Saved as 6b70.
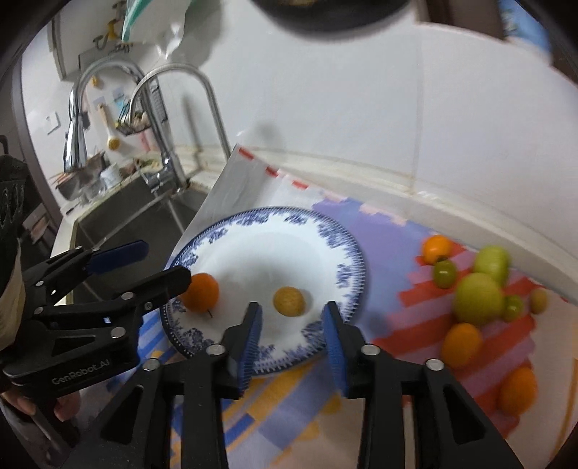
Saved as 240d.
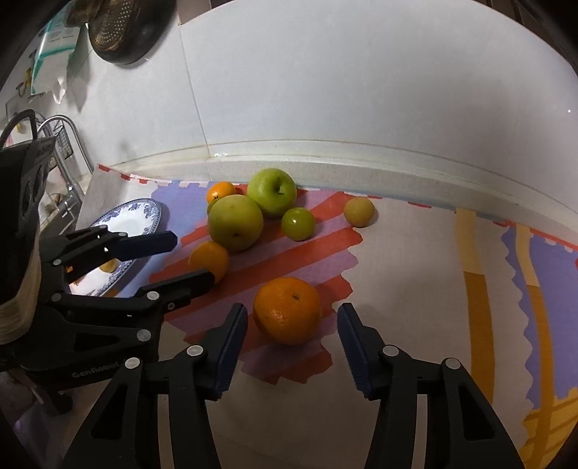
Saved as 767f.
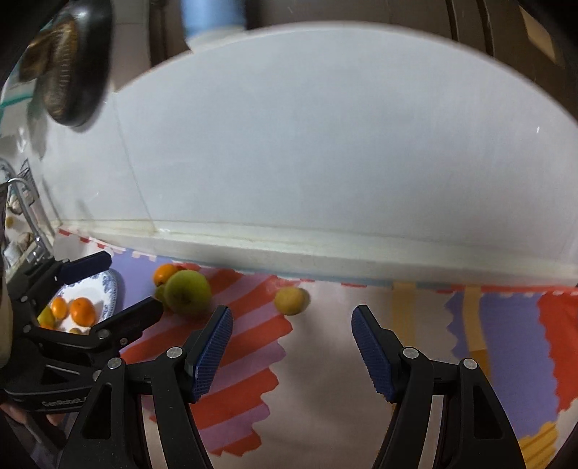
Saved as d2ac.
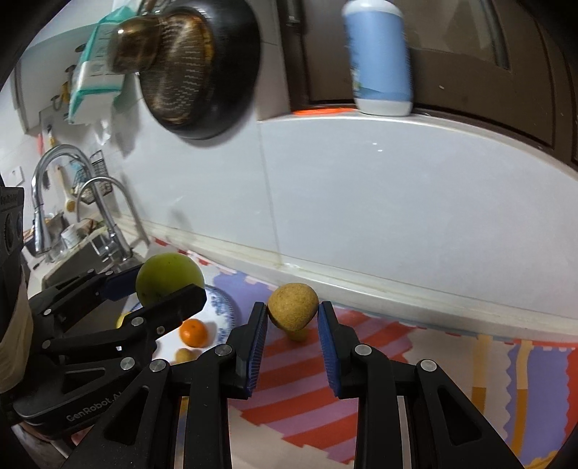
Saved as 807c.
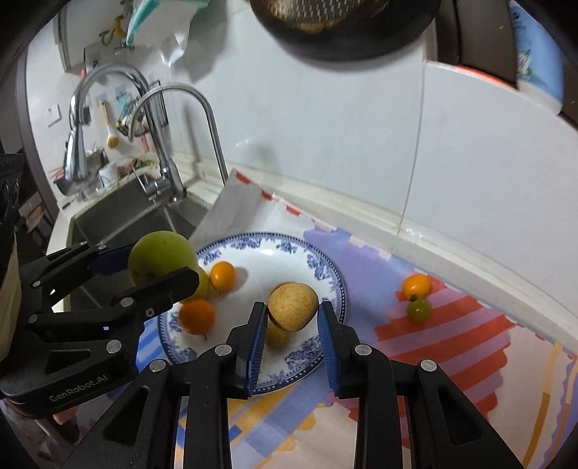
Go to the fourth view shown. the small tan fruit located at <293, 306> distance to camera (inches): 4.5
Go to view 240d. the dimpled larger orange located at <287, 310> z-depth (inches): 4.6
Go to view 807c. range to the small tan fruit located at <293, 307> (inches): 4.5
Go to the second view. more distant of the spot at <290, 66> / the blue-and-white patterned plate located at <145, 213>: blue-and-white patterned plate located at <145, 213>
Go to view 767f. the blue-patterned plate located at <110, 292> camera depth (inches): 9.0
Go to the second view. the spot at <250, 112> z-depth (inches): 8.5
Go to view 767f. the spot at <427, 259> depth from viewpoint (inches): 7.6
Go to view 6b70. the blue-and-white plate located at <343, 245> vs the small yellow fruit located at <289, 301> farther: blue-and-white plate
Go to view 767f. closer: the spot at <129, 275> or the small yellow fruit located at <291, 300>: small yellow fruit located at <291, 300>
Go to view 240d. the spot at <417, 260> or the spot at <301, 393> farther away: spot at <417, 260>
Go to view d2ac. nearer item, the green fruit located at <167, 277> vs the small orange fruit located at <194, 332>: green fruit
